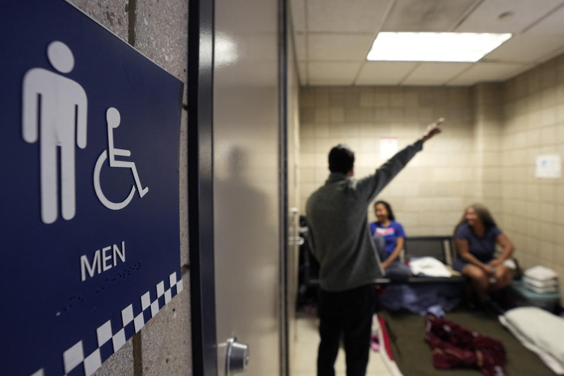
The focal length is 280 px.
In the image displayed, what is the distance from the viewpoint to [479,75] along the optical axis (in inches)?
121

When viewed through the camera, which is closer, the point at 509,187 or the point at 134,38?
the point at 134,38

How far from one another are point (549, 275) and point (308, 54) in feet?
9.63

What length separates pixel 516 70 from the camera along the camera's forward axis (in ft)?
9.62

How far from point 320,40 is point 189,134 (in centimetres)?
229

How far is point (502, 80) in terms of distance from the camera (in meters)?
3.27

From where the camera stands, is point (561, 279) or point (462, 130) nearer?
point (561, 279)

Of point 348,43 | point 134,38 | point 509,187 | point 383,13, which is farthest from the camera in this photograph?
point 509,187

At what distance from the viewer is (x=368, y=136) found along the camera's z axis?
346 cm

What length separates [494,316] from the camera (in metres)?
2.51

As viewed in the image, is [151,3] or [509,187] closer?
[151,3]

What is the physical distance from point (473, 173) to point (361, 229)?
109 inches

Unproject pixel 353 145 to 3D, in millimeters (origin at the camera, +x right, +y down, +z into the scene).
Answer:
(888, -518, 3459)

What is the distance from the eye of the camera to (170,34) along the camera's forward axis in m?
0.29

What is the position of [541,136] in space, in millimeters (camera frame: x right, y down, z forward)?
(2563, -507, 2764)

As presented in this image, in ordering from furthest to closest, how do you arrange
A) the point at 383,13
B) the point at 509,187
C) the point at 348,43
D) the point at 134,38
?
the point at 509,187 > the point at 348,43 > the point at 383,13 > the point at 134,38

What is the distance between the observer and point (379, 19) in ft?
6.30

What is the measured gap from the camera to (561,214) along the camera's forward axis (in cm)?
252

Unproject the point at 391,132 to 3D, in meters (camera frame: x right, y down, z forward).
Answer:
(1.35, -0.69, 3.46)

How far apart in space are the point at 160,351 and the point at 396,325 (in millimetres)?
2625

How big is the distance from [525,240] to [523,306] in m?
0.77

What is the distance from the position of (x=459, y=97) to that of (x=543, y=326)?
8.43ft

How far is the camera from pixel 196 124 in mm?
313
